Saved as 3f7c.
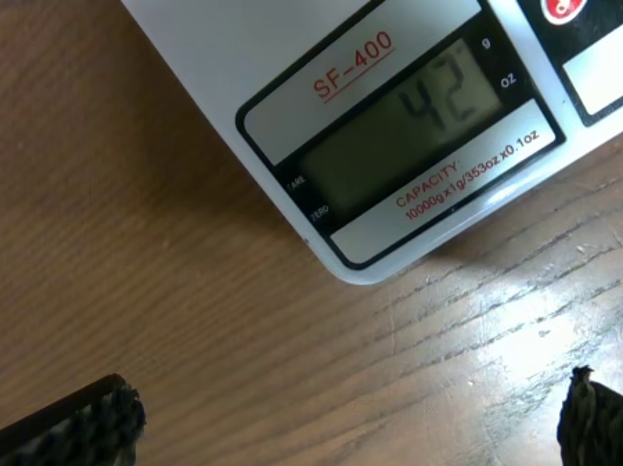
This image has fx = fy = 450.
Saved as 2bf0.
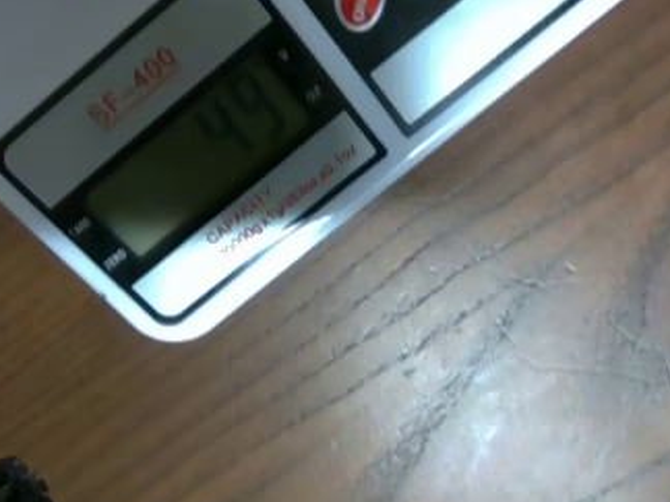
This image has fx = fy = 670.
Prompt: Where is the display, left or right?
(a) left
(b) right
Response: (a) left

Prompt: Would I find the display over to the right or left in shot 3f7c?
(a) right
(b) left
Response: (a) right

